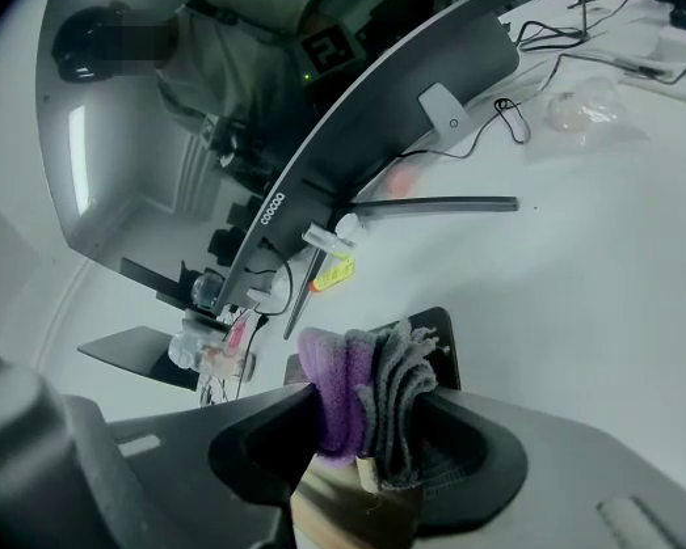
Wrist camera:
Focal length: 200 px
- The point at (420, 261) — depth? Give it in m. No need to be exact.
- 0.15 m
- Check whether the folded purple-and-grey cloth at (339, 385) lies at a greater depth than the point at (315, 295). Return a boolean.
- false
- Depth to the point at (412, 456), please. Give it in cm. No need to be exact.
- 8 cm
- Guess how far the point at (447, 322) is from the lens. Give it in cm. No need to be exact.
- 11 cm
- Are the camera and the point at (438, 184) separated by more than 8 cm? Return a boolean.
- true
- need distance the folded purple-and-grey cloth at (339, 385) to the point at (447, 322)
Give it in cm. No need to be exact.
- 7 cm
